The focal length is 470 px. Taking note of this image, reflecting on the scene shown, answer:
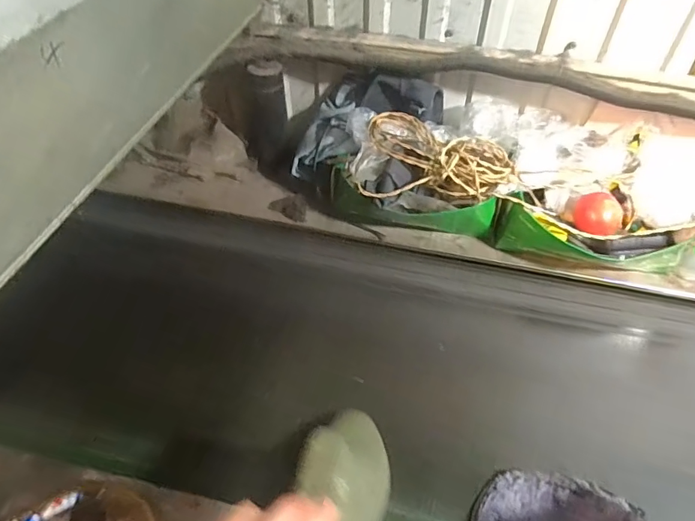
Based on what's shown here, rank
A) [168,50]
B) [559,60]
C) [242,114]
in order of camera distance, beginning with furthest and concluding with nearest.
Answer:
[242,114] → [559,60] → [168,50]

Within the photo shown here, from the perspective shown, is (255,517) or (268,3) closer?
(255,517)

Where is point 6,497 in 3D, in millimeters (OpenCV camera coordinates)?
(-426, 296, 615)

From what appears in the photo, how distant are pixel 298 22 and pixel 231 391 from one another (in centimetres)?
65.6

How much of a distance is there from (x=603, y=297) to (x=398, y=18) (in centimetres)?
63.2

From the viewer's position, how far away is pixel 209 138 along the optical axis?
1045mm

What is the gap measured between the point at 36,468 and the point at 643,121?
41.99 inches

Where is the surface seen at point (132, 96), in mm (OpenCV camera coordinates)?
(-198, -152, 435)

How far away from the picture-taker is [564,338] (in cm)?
88.7

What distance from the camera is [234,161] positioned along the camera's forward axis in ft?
3.366

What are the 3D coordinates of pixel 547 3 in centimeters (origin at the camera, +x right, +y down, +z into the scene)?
(31.4, -40.4, 70.7)

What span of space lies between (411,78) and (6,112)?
2.156 feet

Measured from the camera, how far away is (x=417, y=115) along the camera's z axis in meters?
0.839

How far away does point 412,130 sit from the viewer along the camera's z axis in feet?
2.713

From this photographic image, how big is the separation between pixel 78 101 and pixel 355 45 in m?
0.560

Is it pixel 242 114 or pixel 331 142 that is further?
pixel 242 114

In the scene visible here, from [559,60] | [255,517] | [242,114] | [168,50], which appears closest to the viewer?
[255,517]

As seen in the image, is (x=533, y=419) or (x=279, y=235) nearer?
(x=279, y=235)

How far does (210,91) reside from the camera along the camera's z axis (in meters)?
1.036

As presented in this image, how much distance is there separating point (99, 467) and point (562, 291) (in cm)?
81.1

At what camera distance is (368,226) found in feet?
2.956

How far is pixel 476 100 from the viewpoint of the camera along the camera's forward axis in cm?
86.1

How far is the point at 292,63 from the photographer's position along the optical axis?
0.920m
